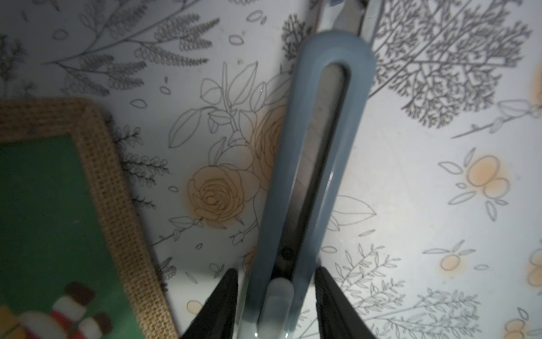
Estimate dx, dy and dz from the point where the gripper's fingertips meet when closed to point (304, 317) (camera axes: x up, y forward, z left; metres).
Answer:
(-0.025, 0.008, -0.017)

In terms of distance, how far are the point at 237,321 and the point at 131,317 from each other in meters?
0.052

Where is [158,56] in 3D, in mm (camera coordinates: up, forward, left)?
(42, 75, 46)

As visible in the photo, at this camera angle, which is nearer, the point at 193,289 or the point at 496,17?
the point at 496,17

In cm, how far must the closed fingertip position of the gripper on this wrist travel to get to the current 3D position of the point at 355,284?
4.2

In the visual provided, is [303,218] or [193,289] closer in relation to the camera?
[303,218]

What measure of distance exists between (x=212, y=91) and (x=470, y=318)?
0.164 meters

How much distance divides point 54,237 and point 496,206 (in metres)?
0.182

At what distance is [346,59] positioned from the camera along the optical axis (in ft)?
0.207

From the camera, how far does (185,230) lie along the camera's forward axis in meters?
0.094

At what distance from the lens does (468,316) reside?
98 millimetres

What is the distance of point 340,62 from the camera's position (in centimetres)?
6.4

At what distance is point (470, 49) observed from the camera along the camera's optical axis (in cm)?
6.9

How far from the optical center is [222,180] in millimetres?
86

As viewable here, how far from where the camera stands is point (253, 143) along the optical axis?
82mm

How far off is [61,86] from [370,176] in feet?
0.447

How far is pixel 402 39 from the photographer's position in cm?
7.0

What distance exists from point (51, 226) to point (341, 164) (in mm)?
112

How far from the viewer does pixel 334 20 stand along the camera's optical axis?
6.6cm

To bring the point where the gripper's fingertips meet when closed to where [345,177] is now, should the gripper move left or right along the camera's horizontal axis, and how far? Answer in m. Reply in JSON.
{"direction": "right", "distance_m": 0.031}

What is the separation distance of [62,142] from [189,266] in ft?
0.240

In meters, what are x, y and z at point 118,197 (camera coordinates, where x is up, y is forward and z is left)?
(-0.012, 0.085, 0.069)

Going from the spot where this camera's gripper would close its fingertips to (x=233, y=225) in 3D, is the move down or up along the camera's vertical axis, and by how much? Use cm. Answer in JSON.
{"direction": "up", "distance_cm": 2.5}

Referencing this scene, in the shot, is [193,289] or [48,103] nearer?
[48,103]

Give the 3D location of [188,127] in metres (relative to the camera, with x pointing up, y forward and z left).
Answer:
(0.016, 0.081, 0.036)
